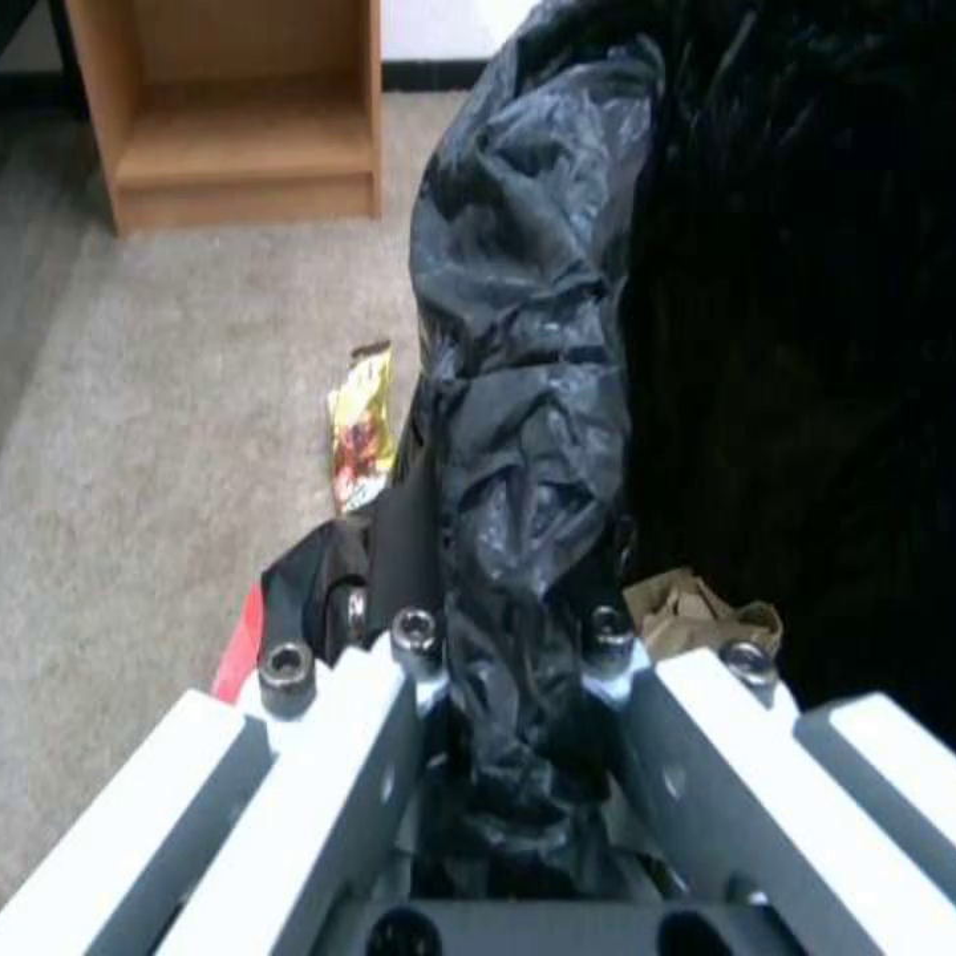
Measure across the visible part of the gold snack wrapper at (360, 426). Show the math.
True size ~ 6.0 cm
Opposite edges: (332, 428), (388, 426)
Size in the image = sqrt((388 - 332)**2 + (428 - 426)**2) = 56 px
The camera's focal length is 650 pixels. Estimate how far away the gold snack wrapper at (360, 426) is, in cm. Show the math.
Depth = focal length * true size / size in the image = 650 * 6.0 / 56 = 69.6 cm
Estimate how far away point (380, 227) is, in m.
0.953
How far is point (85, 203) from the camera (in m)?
0.965
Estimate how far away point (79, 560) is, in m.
0.601
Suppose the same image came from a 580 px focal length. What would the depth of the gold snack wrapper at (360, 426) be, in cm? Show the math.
Depth = focal length * true size / size in the image = 580 * 6.0 / 56 = 62.1 cm
